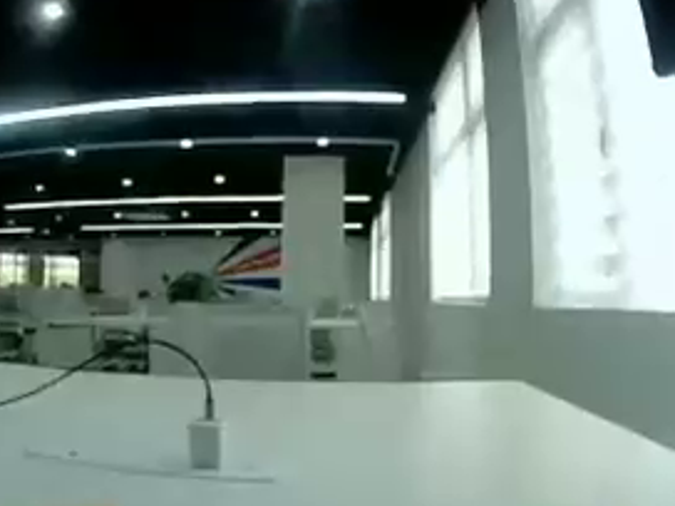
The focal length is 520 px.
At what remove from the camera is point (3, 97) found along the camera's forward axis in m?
3.659

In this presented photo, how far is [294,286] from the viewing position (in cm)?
517.3

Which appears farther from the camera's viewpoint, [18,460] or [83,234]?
[83,234]

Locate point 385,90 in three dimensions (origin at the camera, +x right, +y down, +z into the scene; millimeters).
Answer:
(385, -1309, 4082)

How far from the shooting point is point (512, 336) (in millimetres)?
2263

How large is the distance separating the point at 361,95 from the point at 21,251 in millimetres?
3689

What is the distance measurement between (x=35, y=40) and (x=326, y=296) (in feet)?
11.592

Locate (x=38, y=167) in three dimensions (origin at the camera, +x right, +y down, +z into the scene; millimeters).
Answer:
(-3252, -962, 5021)

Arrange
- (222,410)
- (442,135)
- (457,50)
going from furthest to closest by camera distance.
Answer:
(442,135)
(457,50)
(222,410)

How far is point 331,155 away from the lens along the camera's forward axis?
5501mm

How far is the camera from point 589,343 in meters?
1.545

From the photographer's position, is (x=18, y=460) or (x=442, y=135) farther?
(x=442, y=135)

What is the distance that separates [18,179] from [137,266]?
1789 mm

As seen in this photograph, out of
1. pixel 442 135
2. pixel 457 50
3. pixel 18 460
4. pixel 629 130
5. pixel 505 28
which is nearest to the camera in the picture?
pixel 18 460

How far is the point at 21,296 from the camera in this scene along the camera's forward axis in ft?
14.638

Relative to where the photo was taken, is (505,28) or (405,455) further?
(505,28)

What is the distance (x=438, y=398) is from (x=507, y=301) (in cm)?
153.1

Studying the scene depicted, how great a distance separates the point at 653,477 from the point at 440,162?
3.723m

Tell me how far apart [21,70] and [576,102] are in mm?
3799

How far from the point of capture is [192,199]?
16.981 ft

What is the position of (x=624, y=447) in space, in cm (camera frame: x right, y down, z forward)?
(34.2, 23.0, 53.0)

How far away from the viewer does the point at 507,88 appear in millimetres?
2391

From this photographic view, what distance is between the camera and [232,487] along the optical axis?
455 millimetres
